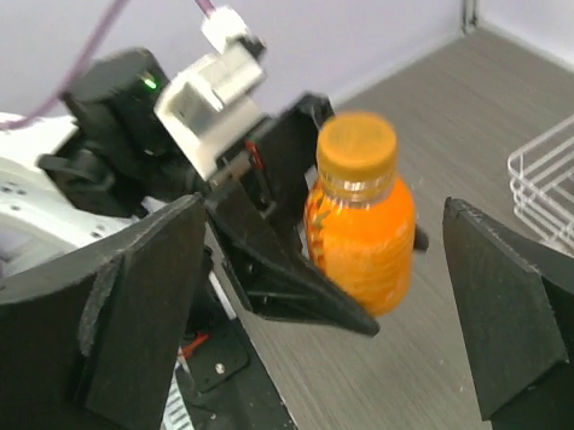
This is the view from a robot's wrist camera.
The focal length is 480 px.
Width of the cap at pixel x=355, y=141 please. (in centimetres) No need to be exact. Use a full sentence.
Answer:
Edge to edge, the cap at pixel x=355, y=141 spans 4 centimeters.
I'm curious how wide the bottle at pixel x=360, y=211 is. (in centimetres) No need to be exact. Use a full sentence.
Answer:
The estimated width of the bottle at pixel x=360, y=211 is 6 centimeters.
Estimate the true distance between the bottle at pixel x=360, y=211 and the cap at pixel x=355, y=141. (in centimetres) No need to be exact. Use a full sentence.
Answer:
The distance of the bottle at pixel x=360, y=211 from the cap at pixel x=355, y=141 is about 4 centimeters.
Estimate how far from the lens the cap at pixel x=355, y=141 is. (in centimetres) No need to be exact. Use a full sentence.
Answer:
From the lens, the cap at pixel x=355, y=141 is about 23 centimeters away.
